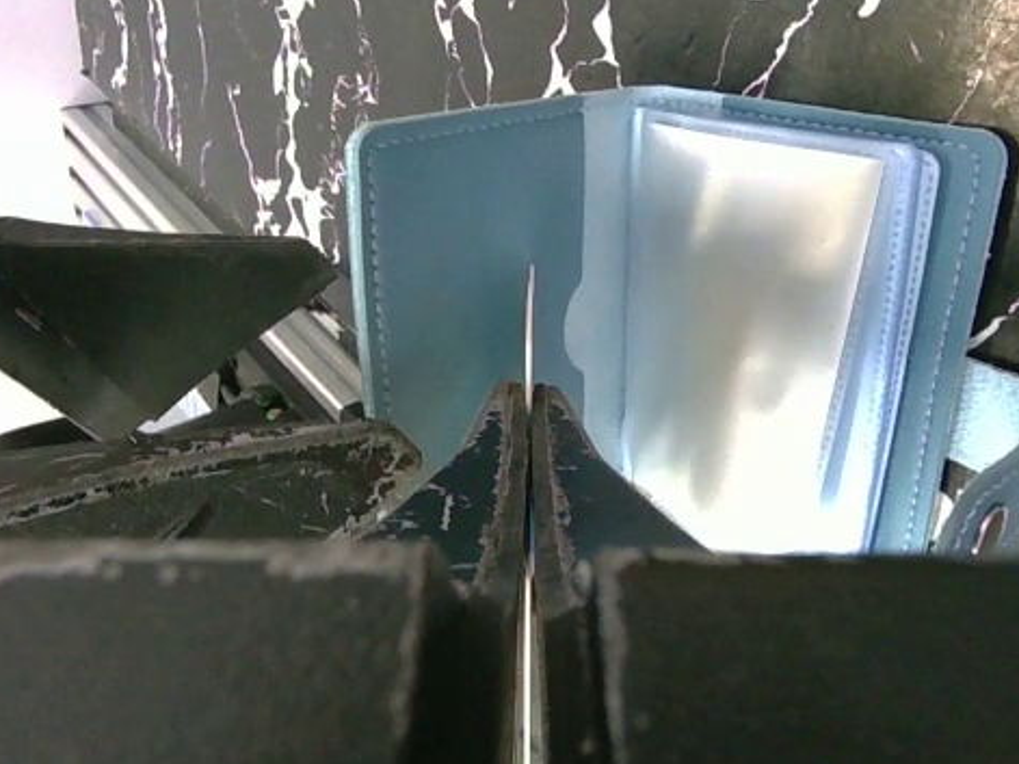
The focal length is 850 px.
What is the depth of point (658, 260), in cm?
19.0
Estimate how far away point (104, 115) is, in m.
0.504
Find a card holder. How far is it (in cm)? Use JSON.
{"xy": [589, 189], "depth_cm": 18.0}
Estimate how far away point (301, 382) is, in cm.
37.7
